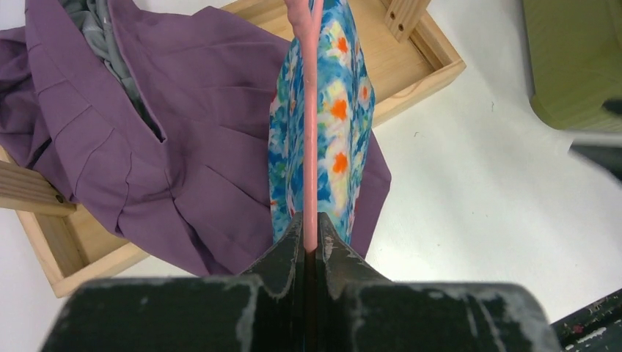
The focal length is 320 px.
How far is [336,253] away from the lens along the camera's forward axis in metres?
0.09

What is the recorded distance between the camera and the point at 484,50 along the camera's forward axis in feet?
1.66

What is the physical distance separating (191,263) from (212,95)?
0.20 meters

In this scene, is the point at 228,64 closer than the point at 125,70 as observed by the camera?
No

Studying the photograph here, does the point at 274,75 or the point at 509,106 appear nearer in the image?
the point at 274,75

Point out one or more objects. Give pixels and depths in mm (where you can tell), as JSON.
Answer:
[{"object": "pink wire hanger", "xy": [309, 147]}, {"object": "pleated purple garment", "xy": [183, 147], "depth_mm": 371}]

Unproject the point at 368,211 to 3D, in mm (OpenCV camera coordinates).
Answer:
(70, 46, 424)

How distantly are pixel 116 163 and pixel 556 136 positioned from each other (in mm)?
606

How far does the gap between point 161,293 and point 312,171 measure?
3.50 inches

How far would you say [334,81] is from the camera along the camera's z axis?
20.5 centimetres

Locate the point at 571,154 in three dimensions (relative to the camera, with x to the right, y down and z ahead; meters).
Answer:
(0.393, -0.035, 0.482)

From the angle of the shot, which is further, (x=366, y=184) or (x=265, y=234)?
(x=366, y=184)

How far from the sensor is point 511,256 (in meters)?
0.44

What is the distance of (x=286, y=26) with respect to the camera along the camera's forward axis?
47.1 cm

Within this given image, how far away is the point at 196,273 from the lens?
0.35 metres

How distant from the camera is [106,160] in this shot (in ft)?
1.09

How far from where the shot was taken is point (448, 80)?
1.479ft

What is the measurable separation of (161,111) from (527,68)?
54.6cm
